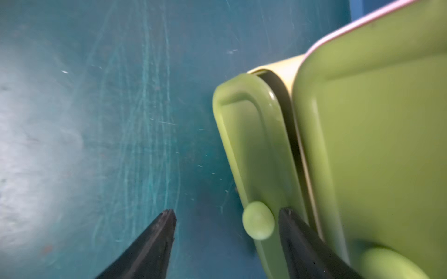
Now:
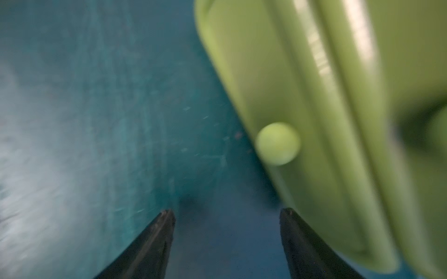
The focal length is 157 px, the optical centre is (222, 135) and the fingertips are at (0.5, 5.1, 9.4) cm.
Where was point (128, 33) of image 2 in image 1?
[166, 106]
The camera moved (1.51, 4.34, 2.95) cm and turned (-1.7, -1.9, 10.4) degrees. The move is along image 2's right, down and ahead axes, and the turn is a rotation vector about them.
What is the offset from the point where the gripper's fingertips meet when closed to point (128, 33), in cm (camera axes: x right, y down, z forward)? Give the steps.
In image 1: (166, 106)
Lens distortion: small
Corrected for the turn = (166, 106) rotated by (1.7, 1.9, -10.4) degrees = (167, 112)
Shift in y = 112 - 33 = 79 px
Pixels from centre = 112 - 135 = -23 px
Depth = (focal length * move down - pixels from centre * move ahead) / shift = (157 * 4.34 - (-23) * 2.95) / 79 = (681.38 - (-67.85)) / 79 = 749.23 / 79 = 9.5 cm
Right of the camera ≈ -5.7 cm
Down from the camera ≈ -5.7 cm
From the fingertips = (right, down, depth) - fingertips = (-5.7, -5.7, 9.5) - (0.5, 5.1, 9.4) = (-6.2, -10.8, 0.1) cm
Between the fingers? no
